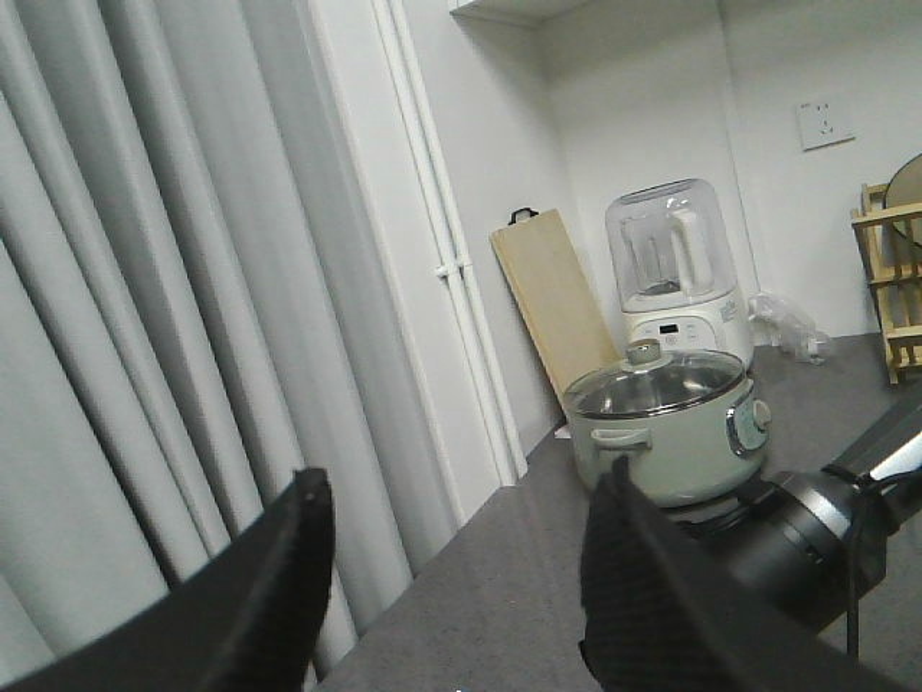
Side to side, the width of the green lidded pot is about 0.24 metres.
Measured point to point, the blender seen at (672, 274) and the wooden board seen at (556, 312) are 0.22 metres apart.
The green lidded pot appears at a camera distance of 0.85 metres.
